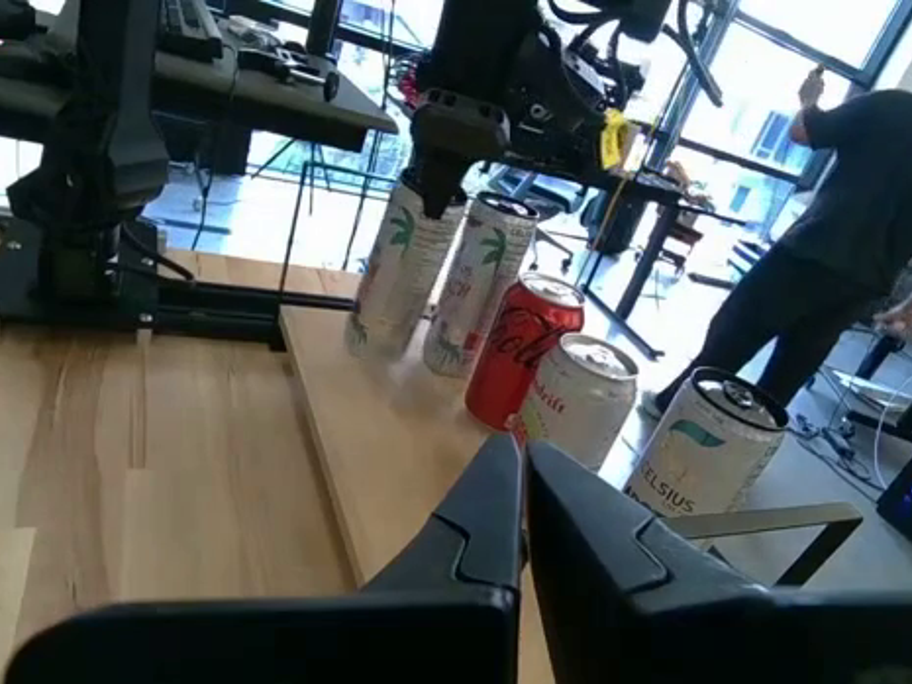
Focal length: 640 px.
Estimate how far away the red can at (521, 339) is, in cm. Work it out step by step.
Real size ~ 12.5 cm
Opposite edges: (469, 408), (564, 283)
Apparent size = sqrt((564 - 469)**2 + (408 - 283)**2) = 157 px
Distance = focal length * real size / apparent size = 640 * 12.5 / 157 = 51.0 cm
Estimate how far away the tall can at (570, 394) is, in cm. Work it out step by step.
Real size ~ 6.1 cm
Opposite edges: (533, 378), (624, 419)
Apparent size = sqrt((624 - 533)**2 + (419 - 378)**2) = 100 px
Distance = focal length * real size / apparent size = 640 * 6.1 / 100 = 39.0 cm
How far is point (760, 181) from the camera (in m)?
4.507
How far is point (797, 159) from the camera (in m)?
4.650
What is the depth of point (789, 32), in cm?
419.1
